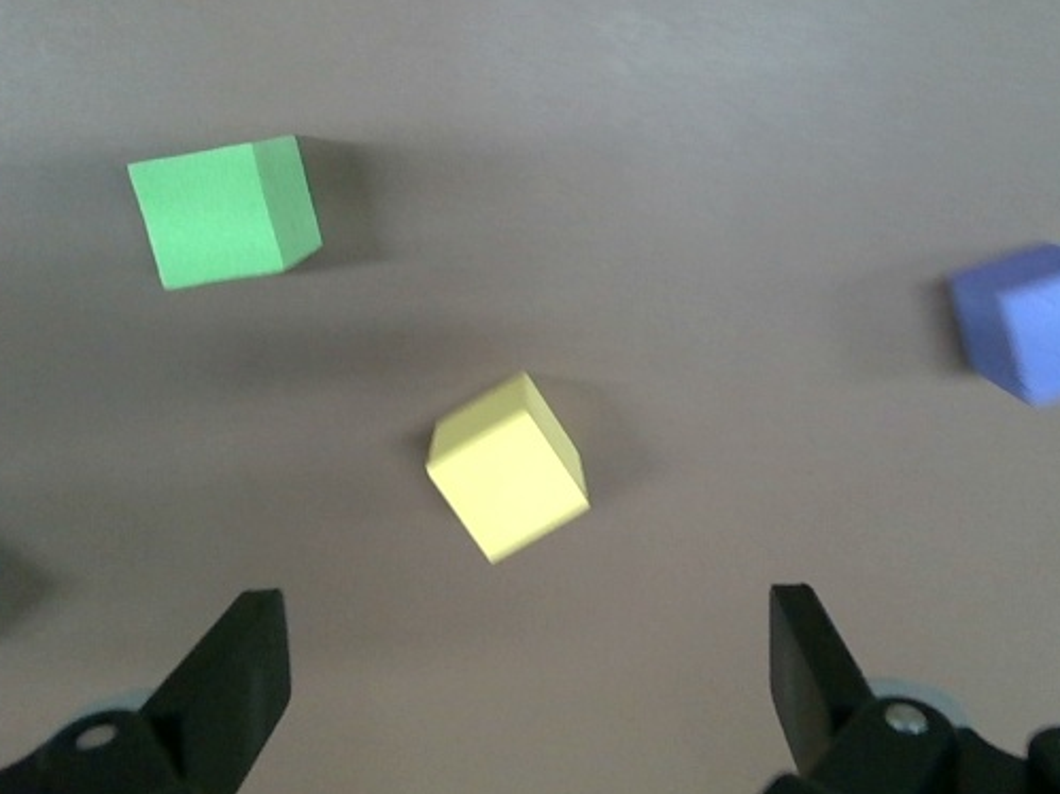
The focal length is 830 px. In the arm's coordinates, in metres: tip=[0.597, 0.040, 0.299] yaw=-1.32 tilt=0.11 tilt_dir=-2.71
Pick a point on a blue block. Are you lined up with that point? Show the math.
Blue block: pixel (1044, 317)
Going straight down, the gripper lands at: (548, 284)
Offset right in the image ~ 0.249 m
Offset up in the image ~ -0.009 m
Image right, in the arm's axes = (cos(yaw), sin(yaw)) = (cos(-1.32), sin(-1.32)) = (0.248, -0.969)
Image up, in the arm's axes = (-sin(yaw), cos(yaw)) = (0.969, 0.248)
Move = offset right * image right + offset up * image up = 0.249 * (0.248, -0.969) + (-0.009) * (0.969, 0.248) = (0.053, -0.244) m
New position = tip + move = (0.597, 0.040) + (0.053, -0.244) = (0.650, -0.204) m
Distance to move = sqrt(0.053**2 + (-0.244)**2) = 0.250 m
Lined up (within 0.02 m)? 0.250 >= 0.02, so no
